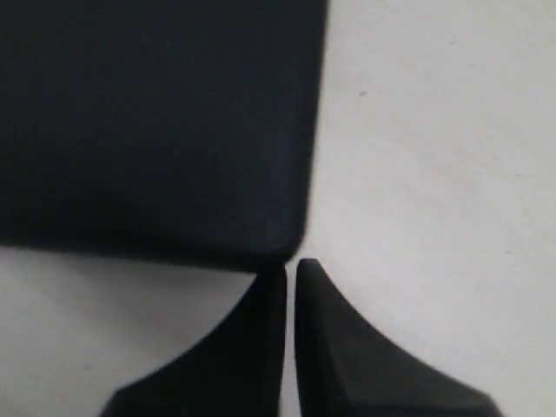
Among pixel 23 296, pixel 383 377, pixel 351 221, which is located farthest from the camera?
pixel 351 221

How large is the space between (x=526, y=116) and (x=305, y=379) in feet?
0.470

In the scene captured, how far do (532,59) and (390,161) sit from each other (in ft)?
0.251

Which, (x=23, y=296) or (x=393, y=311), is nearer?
(x=23, y=296)

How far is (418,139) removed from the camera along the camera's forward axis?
0.163 m

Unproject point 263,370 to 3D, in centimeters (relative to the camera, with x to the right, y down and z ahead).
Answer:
(-0.2, 2.6, 6.3)

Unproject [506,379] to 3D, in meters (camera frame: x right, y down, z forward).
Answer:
(0.089, 0.073, 0.168)

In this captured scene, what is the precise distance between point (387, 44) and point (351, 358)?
0.421 feet

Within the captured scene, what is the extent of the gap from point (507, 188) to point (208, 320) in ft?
0.412

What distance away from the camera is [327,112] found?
15.6cm

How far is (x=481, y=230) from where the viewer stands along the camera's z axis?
0.168m

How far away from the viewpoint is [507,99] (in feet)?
0.566

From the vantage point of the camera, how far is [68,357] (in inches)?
5.32

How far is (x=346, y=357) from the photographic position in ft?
0.224

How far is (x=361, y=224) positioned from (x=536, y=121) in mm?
86

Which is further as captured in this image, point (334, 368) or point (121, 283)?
point (121, 283)

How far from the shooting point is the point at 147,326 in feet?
0.460

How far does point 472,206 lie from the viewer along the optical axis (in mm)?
167

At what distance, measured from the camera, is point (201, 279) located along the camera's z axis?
0.145m

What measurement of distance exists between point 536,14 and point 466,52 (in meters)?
0.038

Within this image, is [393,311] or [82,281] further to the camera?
[393,311]

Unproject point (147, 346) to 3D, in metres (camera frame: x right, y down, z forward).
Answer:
(-0.042, 0.050, 0.140)

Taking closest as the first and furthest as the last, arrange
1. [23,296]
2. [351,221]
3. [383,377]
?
1. [383,377]
2. [23,296]
3. [351,221]
